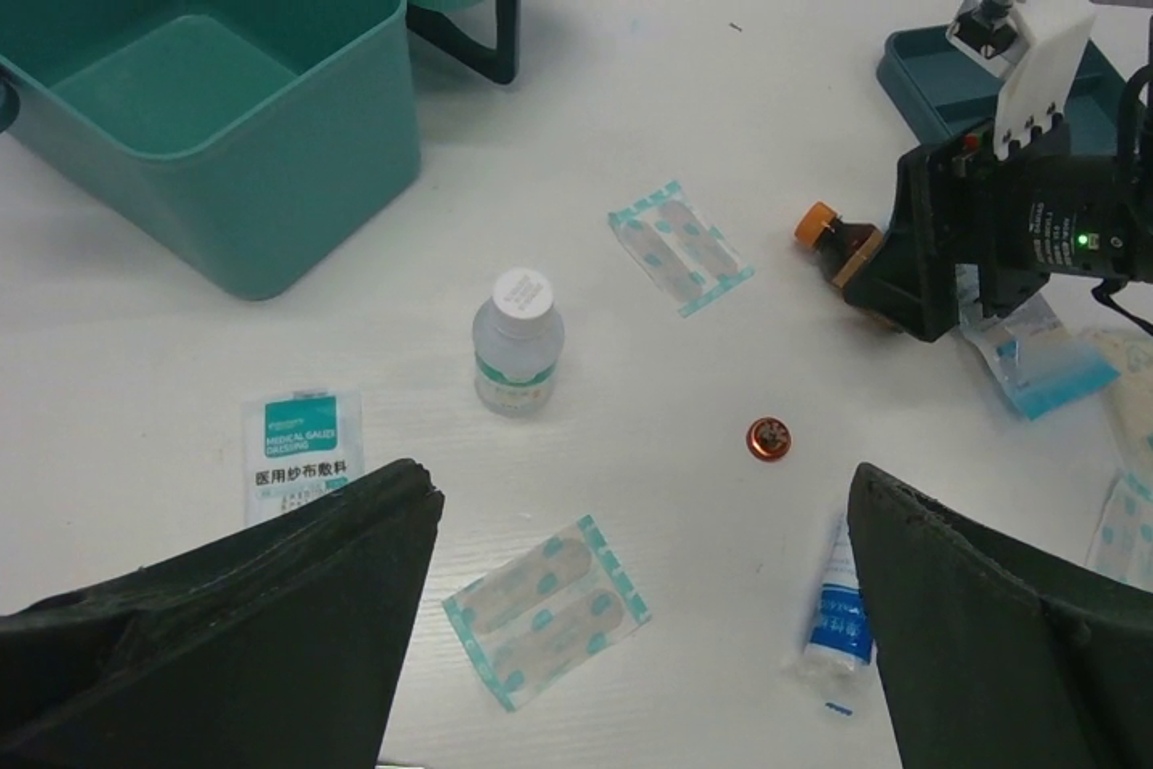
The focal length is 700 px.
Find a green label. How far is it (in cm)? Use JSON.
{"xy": [298, 422], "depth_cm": 37.1}
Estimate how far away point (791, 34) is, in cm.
58.0
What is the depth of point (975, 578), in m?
0.087
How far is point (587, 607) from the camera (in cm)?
36.3
